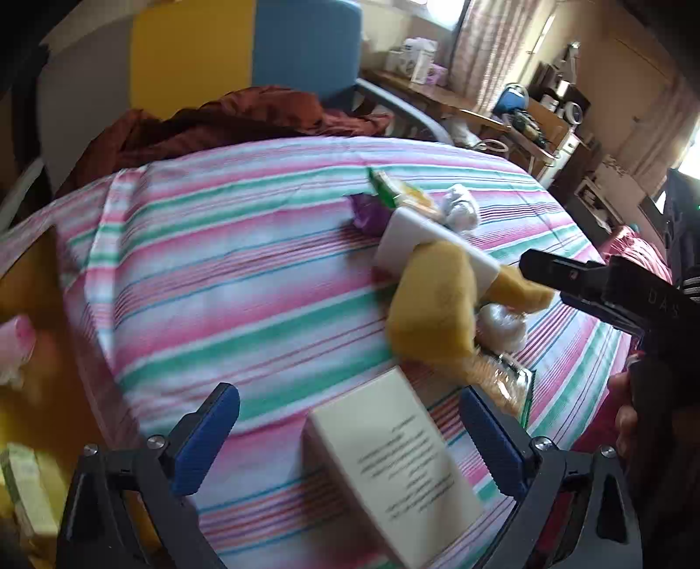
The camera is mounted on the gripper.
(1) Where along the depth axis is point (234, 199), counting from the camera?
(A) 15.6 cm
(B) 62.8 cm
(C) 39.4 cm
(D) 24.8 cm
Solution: D
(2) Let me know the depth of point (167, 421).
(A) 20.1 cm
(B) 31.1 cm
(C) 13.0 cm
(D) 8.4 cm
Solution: C
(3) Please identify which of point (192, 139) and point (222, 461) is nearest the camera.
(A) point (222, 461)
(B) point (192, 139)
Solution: A
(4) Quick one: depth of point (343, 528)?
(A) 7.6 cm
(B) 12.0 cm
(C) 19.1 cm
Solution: B
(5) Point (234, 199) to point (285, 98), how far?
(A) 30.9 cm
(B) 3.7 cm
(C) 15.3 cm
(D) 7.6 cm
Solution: A
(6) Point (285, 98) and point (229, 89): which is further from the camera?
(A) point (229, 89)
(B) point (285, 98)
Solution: A
